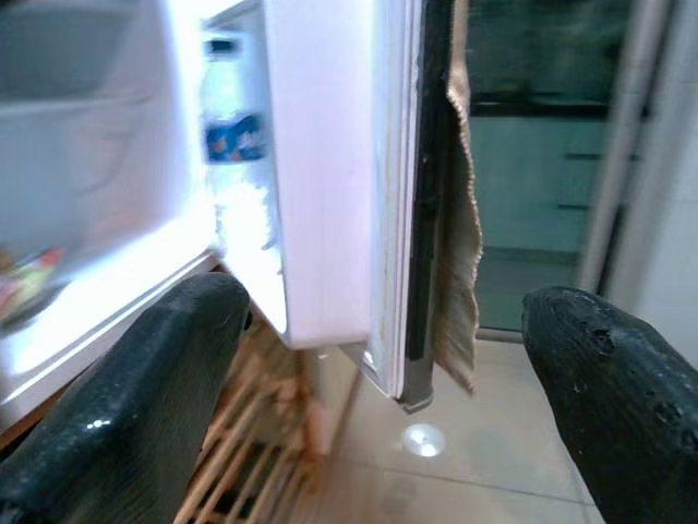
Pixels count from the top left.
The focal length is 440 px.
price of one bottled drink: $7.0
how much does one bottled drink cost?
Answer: one bottled drink costs $7.0.
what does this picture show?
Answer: it shows a close-up view from a gripper at an open, lit fridge, with a tiled floor and glass door in the background.
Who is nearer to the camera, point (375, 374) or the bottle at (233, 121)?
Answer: Of the two, point (375, 374) and the bottle at (233, 121), the one nearest the camera is point (375, 374).
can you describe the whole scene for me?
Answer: a small fridge stands open with its light glowing, and a clear bottle with a blue label sits in the door. two dark gripper fingers reach in from the sides, with a piece of brownish fabric-like material hanging along the door's edge. behind it there's a pale tiled floor, a slatted wooden rack and a glass sliding door.
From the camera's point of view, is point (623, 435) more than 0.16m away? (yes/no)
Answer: no
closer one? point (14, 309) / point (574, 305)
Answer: Of point (14, 309) and point (574, 305), the one in front from the camera's view is point (574, 305).
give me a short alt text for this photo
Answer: a gripper's dark fingers on either side of an open fridge door.
